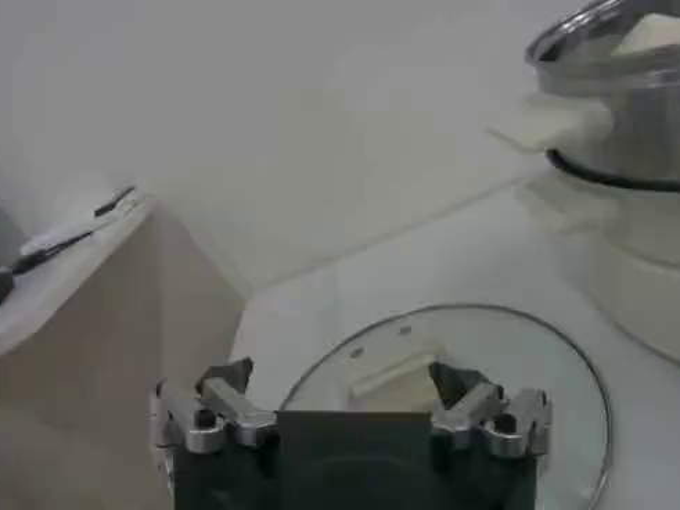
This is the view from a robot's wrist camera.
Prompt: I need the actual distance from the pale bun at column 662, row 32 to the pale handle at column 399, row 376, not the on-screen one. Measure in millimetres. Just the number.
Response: 323

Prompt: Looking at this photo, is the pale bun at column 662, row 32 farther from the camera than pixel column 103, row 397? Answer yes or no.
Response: no

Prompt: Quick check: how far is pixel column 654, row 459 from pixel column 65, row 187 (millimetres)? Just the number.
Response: 737

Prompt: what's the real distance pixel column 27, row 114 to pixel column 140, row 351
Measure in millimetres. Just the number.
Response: 401

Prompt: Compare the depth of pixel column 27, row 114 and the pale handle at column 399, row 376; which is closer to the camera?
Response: pale handle at column 399, row 376

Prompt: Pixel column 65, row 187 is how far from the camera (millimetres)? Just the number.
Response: 655

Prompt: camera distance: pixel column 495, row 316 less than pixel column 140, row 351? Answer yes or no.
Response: yes

